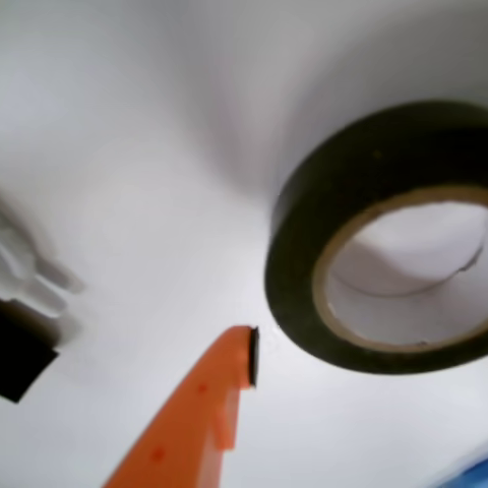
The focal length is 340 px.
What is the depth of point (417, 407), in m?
0.126
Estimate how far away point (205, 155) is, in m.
0.072
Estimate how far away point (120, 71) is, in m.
0.063
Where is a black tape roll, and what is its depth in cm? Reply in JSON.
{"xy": [427, 151], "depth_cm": 5.5}
